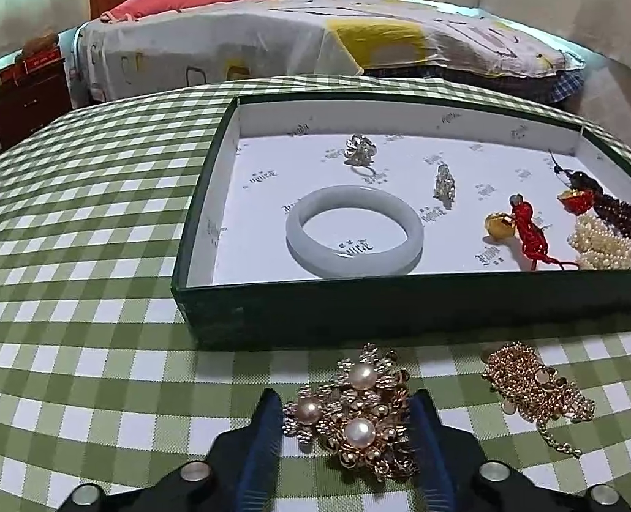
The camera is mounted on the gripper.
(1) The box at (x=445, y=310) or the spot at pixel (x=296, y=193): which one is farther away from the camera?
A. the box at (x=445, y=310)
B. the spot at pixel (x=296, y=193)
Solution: B
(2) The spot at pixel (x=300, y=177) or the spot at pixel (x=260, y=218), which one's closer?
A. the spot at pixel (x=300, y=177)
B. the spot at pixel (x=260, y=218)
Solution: B
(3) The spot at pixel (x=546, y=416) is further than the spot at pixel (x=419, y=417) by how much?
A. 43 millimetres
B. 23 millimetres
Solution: B
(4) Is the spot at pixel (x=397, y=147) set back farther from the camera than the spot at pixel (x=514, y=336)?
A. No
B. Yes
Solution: B
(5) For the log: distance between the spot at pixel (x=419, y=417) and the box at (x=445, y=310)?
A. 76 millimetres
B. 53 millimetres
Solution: B
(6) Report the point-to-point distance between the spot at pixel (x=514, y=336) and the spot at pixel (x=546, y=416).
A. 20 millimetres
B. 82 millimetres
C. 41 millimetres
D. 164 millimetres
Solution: C
